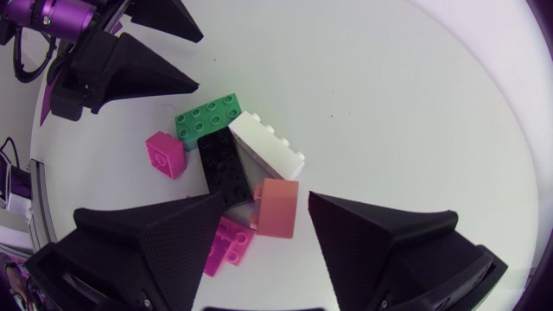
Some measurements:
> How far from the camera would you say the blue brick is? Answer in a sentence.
There isn't a blue brick in this view.
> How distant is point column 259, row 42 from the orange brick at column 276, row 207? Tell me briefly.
About 20.6 centimetres, straight-line.
